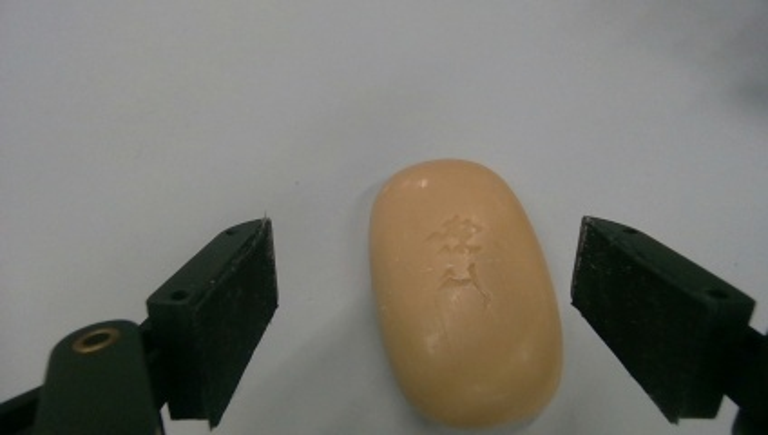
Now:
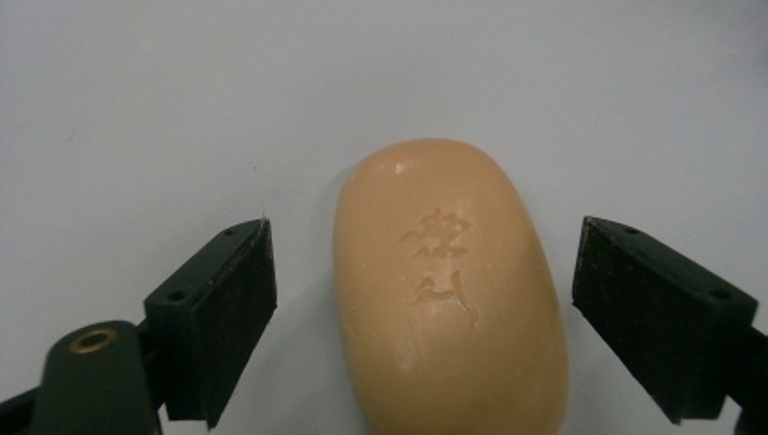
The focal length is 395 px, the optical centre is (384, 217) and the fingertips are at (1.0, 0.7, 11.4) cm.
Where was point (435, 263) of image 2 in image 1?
[455, 257]
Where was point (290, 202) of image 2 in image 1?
[326, 212]
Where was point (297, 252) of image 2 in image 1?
[335, 252]
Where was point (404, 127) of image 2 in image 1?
[423, 150]
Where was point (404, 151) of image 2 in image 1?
[426, 169]
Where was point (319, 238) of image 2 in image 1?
[354, 241]
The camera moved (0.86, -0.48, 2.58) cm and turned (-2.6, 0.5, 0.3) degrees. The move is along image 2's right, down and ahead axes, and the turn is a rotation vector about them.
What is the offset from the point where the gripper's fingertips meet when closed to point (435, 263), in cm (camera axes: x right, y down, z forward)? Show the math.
In image 1: (455, 257)
Lens distortion: small
With the camera's turn undone = (455, 257) rotated by (2.6, -0.5, -0.3) degrees = (451, 239)
Shift in y = 239 - 263 = -24 px
Pixels from centre = 239 - 217 = 22 px
Depth = (focal length × move down - pixels from centre × move ahead) / shift = (395 × (-0.48) - 22 × 2.58) / (-24) = (-189.6 - 56.76) / (-24) = -246.36 / (-24) = 10.3 cm
Right of the camera = (x - centre x) × depth / focal length = (435 - 384) × 10.3 / 395 = 1.3 cm
Down from the camera = (y - centre y) × depth / focal length = (263 - 217) × 10.3 / 395 = 1.2 cm
Offset = (right, down, depth) - fingertips = (1.3, 1.2, 10.3) - (1.0, 0.7, 11.4) = (0.3, 0.5, -1.1) cm
Would the fingertips close on that exact spot? yes
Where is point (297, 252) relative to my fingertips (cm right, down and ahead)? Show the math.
In image 1: (335, 252)
Lens distortion: small
With the camera's turn undone = (335, 252) rotated by (2.6, -0.5, -0.3) degrees = (332, 234)
Shift in x = 332 - 297 = 35 px
Pixels from centre = 332 - 384 = -52 px
Depth = (focal length × move right - pixels from centre × move ahead) / shift = (395 × 0.86 - (-52) × 2.58) / 35 = (339.7 - (-134.16)) / 35 = 473.86 / 35 = 13.5 cm
Right of the camera = (x - centre x) × depth / focal length = (297 - 384) × 13.5 / 395 = -3.0 cm
Down from the camera = (y - centre y) × depth / focal length = (252 - 217) × 13.5 / 395 = 1.2 cm
Offset = (right, down, depth) - fingertips = (-3.0, 1.2, 13.5) - (1.0, 0.7, 11.4) = (-4.0, 0.5, 2.1) cm
Would the fingertips close on that exact spot? no
